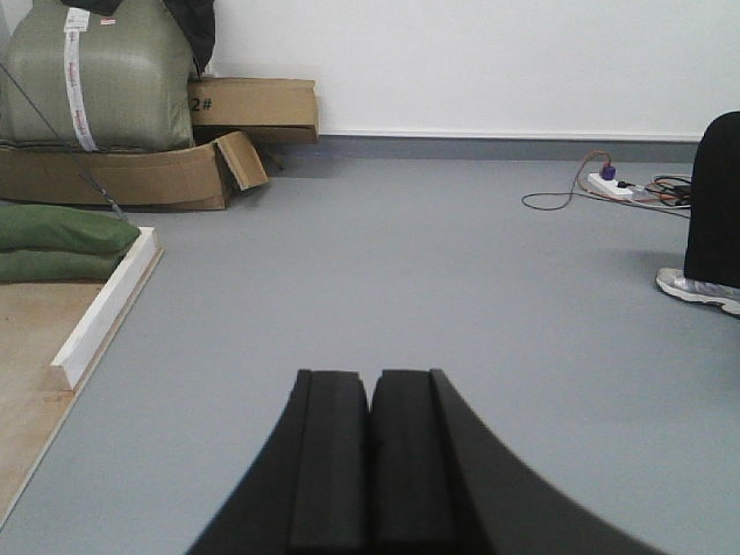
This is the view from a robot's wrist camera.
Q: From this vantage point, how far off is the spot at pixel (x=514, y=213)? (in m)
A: It's about 2.21 meters away.
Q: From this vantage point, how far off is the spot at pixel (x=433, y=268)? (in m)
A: It's about 1.88 meters away.
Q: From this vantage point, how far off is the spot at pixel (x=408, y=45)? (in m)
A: It's about 2.37 meters away.
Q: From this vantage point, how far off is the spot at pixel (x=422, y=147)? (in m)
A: It's about 2.63 meters away.
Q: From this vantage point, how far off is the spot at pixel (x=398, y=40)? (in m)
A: It's about 2.36 meters away.
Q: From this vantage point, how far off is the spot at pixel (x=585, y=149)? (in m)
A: It's about 2.63 meters away.
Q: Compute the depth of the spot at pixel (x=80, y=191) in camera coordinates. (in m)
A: Estimated at 2.10 meters.
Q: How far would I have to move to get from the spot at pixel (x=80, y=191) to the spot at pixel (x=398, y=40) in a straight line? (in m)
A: Close to 1.37 meters.
